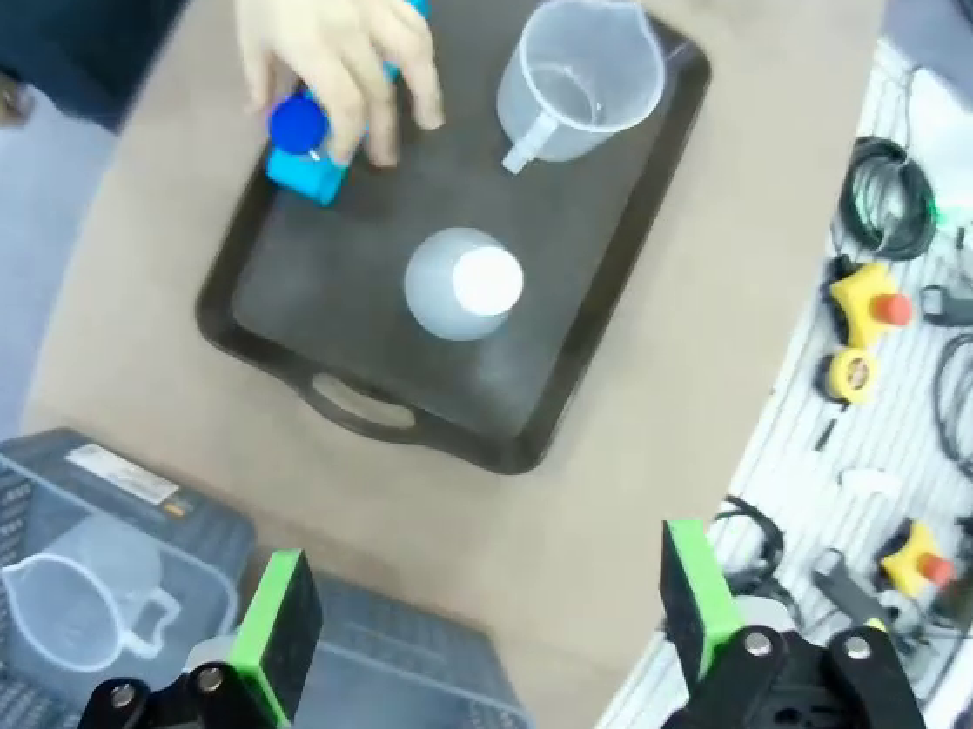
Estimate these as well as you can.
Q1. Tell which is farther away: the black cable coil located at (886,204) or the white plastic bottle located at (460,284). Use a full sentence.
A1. Of the pair the black cable coil located at (886,204) and the white plastic bottle located at (460,284), the one farther out is the black cable coil.

